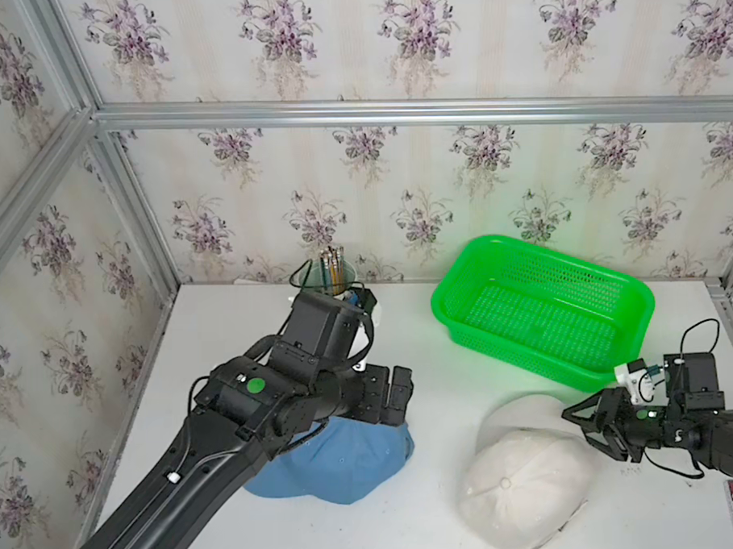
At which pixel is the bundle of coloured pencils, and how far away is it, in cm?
(332, 259), 102.2 cm
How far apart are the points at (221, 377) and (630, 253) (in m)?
0.963
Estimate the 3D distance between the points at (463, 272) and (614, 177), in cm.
33.1
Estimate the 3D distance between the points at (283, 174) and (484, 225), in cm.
39.4
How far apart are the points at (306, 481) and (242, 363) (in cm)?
42.4
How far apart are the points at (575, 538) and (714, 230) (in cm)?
70.6
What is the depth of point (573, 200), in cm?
113.7
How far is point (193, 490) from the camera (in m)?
0.445
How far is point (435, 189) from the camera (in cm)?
111.5
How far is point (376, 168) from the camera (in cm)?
108.1
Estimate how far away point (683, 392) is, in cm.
75.1
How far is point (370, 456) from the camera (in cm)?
87.6
